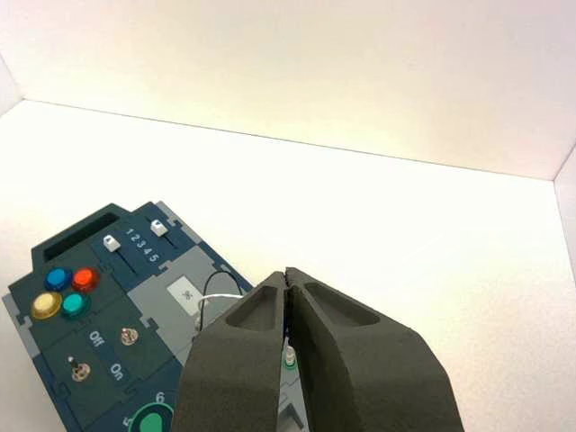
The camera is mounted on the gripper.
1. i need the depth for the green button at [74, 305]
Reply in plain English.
Around 0.386 m.
